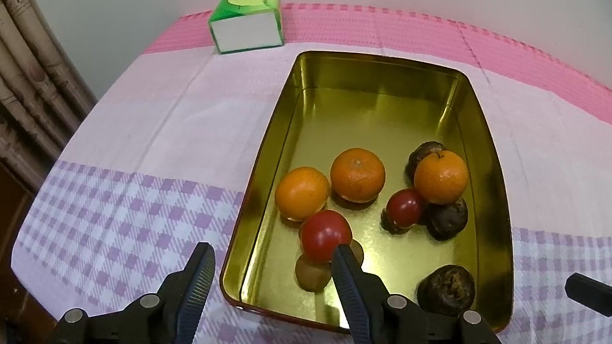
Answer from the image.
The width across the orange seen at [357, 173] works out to 4.1 cm.
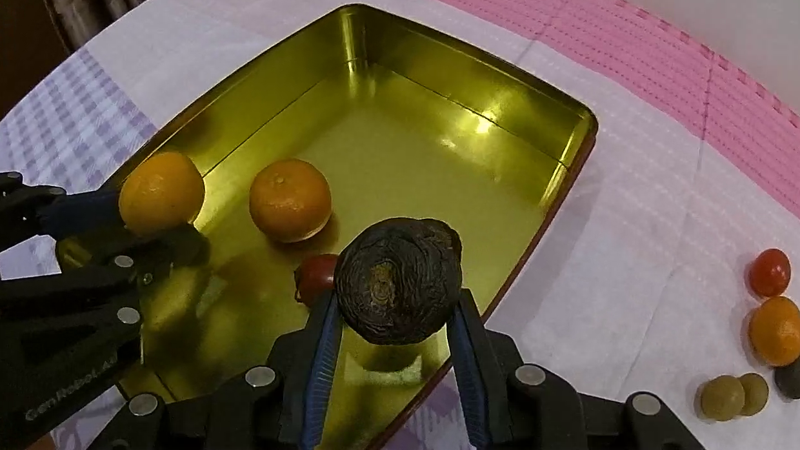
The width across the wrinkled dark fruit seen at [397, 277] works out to 3.7 cm.
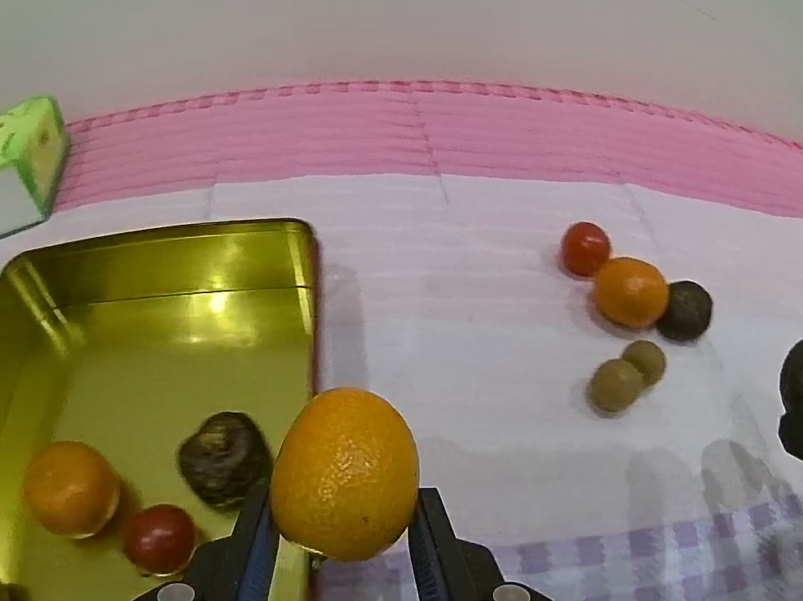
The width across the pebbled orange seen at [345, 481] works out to 3.1 cm.
